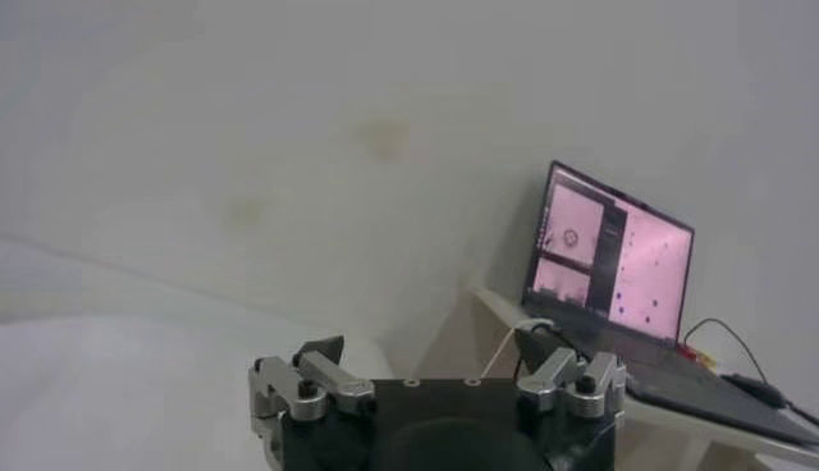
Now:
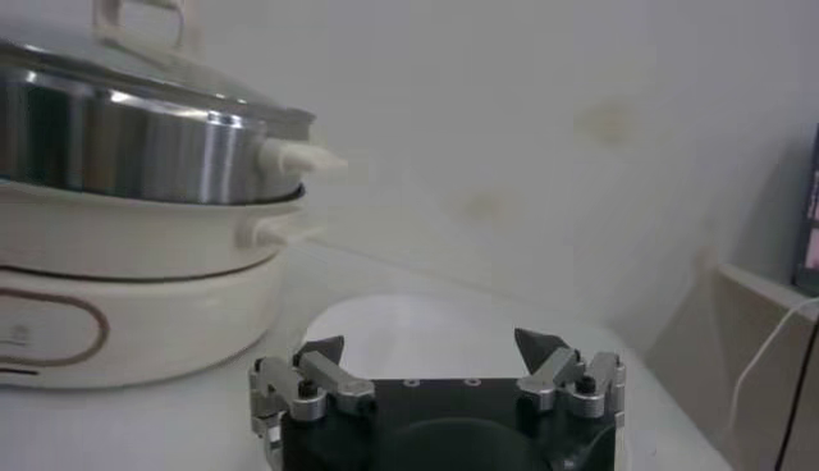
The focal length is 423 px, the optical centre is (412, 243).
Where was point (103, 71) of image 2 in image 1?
out of view
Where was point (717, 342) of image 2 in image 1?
[473, 358]
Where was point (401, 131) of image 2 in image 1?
[143, 120]
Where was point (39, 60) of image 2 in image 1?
out of view
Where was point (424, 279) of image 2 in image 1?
[163, 297]
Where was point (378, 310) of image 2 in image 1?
[45, 341]
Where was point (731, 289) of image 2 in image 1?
[481, 310]
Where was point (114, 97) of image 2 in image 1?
out of view
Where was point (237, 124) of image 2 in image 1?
out of view
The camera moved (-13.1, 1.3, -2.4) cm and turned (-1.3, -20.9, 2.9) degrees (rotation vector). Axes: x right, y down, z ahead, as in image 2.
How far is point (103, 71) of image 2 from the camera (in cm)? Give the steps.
In image 1: out of view, so can't triangulate
Estimated depth ≈ 23.7 cm
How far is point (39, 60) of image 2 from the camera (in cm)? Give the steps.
In image 1: out of view, so can't triangulate
Estimated depth ≈ 22.4 cm
